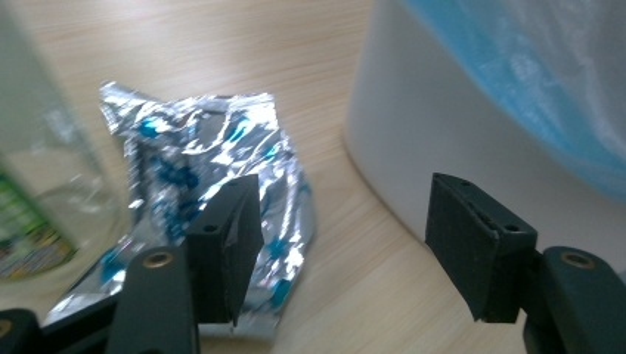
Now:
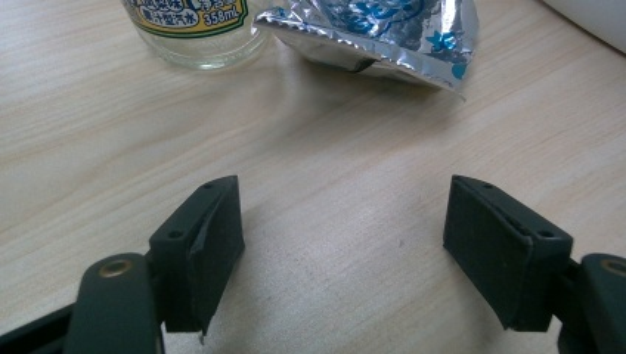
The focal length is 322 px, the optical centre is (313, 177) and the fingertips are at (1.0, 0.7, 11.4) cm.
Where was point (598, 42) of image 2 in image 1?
[410, 234]
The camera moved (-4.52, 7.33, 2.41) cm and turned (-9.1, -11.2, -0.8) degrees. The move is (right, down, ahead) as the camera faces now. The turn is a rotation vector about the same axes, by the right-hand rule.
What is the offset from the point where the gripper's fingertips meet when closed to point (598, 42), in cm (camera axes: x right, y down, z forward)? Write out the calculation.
Same point in image 1: (410, 234)
Lens distortion: small
Corrected for the turn = (410, 234) rotated by (9.1, 11.2, 0.8) degrees = (481, 187)
Parallax in y = 187 - 42 = 145 px
Pixels from centre = 187 - 177 = 10 px
Depth = (focal length × move down - pixels from centre × move ahead) / parallax = (322 × 7.33 - 10 × 2.41) / 145 = (2360.26 - 24.1) / 145 = 2336.16 / 145 = 16.1 cm
Right of the camera ≈ 14.4 cm
Down from the camera ≈ -6.8 cm
Offset = (right, down, depth) - fingertips = (14.4, -6.8, 16.1) - (1.0, 0.7, 11.4) = (13.4, -7.5, 4.7) cm
Between the fingers? no
